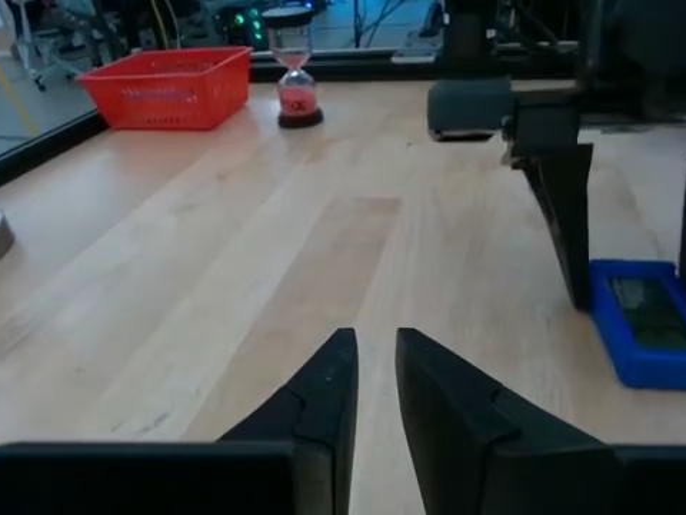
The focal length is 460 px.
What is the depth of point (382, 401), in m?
0.179
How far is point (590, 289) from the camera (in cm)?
20.5
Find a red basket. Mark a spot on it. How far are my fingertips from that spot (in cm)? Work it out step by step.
Where the fingertips would meet: pixel (372, 343), depth ≈ 11.0 cm
Red basket: pixel (169, 87), depth ≈ 44.2 cm
Forward = object depth - fingertip depth = 44.2 - 11.0 = 33.2 cm
Right of the fingertips ≈ -16.4 cm
Down from the fingertips ≈ -18.6 cm
Total distance = sqrt(forward^2 + right^2 + down^2) = sqrt(33.2^2 + (-16.4)^2 + (-18.6)^2) = 41.4 cm
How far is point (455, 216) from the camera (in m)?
0.284
